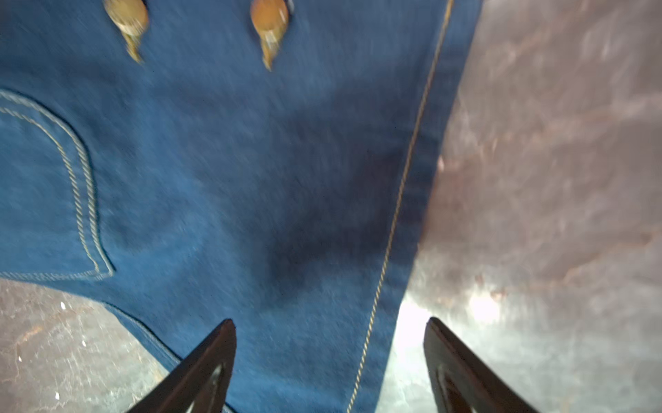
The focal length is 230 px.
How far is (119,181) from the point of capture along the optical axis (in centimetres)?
14.1

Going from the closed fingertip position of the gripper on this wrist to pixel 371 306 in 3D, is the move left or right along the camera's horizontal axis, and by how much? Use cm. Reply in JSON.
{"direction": "right", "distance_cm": 2.6}

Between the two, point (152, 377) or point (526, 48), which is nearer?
point (526, 48)

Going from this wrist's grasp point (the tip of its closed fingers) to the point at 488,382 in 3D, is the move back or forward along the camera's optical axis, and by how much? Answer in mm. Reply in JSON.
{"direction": "back", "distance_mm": 32}

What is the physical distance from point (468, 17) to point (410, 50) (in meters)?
0.026

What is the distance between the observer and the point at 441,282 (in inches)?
4.61

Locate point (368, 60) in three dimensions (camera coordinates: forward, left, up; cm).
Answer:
(10.6, -1.9, 6.0)

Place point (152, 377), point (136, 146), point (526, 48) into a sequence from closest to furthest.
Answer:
point (526, 48) < point (136, 146) < point (152, 377)

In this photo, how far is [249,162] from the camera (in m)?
0.121

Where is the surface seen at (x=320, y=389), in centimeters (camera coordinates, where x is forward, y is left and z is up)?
(14.7, 0.4, -11.2)

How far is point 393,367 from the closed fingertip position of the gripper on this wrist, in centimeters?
6.4

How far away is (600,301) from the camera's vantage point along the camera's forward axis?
0.097m

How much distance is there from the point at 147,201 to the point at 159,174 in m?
0.019

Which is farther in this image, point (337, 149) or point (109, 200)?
point (109, 200)

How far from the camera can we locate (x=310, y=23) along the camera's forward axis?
0.343ft

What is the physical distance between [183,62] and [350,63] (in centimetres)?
8.8

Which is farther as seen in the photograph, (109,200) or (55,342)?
(55,342)

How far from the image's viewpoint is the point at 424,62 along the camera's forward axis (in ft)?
0.350

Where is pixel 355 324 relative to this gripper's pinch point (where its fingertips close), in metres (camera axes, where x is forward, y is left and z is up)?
(0.040, -0.018, -0.016)

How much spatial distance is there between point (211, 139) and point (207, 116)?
0.012m

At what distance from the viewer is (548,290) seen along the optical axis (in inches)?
4.03

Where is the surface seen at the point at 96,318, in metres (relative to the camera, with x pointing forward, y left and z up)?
(0.220, 0.219, -0.105)

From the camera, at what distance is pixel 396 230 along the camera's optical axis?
4.77 inches

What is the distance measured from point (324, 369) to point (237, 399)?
0.257 feet

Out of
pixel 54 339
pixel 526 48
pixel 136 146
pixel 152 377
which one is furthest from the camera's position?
pixel 54 339

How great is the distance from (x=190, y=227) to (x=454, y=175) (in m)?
0.142

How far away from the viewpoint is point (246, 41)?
0.113 m
